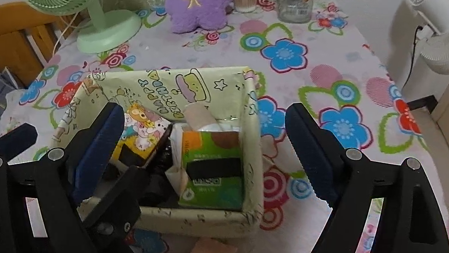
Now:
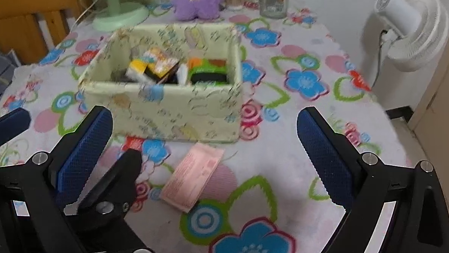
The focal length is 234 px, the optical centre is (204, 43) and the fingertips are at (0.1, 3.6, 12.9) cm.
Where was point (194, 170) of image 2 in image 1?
out of view
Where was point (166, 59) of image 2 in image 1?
[151, 123]
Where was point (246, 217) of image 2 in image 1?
out of view
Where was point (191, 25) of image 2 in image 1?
[185, 70]
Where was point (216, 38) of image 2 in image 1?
[222, 87]
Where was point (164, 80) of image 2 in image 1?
[150, 159]
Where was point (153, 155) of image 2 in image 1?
[147, 249]
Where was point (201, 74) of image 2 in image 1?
[202, 163]
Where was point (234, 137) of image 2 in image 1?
[250, 231]
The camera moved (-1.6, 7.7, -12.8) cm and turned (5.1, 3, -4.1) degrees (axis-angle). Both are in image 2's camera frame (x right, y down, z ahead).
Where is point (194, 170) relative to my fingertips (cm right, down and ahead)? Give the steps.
Same point in image 1: out of view, so can't triangulate
Depth by eye ≈ 24.1 cm
Right of the camera ≈ -1.1 cm
Down from the camera ≈ 14.7 cm
Offset = (right, down, depth) - fingertips = (-1.1, 14.7, 24.1) - (0.1, 3.6, 12.9) = (-1.2, 11.1, 11.2) cm
If I closed now, would that point be between the fingertips? no
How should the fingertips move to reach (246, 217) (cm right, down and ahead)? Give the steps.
Same point in image 1: out of view, so can't triangulate
Depth by eye ≈ 19.2 cm
Right of the camera ≈ 4.4 cm
Down from the camera ≈ 18.2 cm
Offset = (right, down, depth) - fingertips = (4.4, 18.2, 19.2) - (0.1, 3.6, 12.9) = (4.3, 14.6, 6.3) cm
If I closed now, would that point be between the fingertips? no
